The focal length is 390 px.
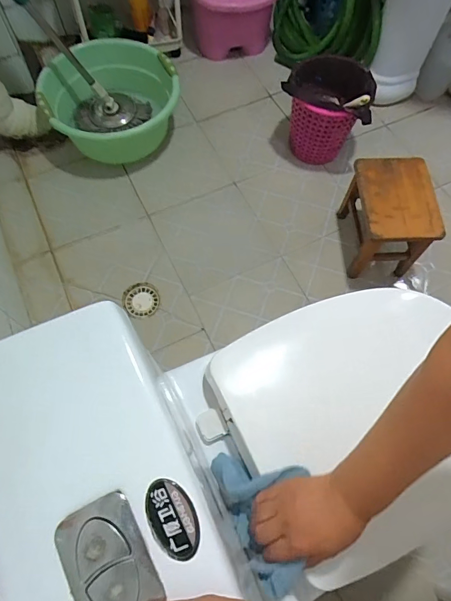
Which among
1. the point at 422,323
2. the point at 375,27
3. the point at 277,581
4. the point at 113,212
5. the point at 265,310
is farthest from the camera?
the point at 375,27

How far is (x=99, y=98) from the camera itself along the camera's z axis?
3.973ft

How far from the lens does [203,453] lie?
546 mm

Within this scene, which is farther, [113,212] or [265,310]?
[113,212]

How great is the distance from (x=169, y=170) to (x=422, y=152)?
2.800 ft

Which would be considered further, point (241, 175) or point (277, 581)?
point (241, 175)

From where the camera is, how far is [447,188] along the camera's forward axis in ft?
4.03

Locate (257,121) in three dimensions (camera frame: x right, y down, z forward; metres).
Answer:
(0.110, -0.612, 1.317)

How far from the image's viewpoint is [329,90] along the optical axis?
1097 millimetres

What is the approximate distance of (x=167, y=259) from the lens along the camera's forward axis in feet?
3.59

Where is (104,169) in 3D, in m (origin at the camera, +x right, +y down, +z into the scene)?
(-0.376, -0.409, 1.200)

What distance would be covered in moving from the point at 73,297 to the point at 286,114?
0.92 metres

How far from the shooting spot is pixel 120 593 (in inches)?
8.85

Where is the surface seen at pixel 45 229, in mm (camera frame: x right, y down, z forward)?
(-515, -202, 1105)

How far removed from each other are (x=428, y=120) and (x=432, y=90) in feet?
0.38

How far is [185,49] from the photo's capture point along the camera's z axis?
4.404 ft

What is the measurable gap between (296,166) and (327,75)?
257 mm

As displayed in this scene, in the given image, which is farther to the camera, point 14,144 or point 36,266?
point 14,144

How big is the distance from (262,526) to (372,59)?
4.578 feet

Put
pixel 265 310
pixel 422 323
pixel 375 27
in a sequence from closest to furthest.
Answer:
pixel 422 323
pixel 265 310
pixel 375 27

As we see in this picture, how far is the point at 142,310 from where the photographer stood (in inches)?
41.21

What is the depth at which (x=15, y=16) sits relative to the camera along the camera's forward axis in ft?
4.19

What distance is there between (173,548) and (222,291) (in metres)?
0.82
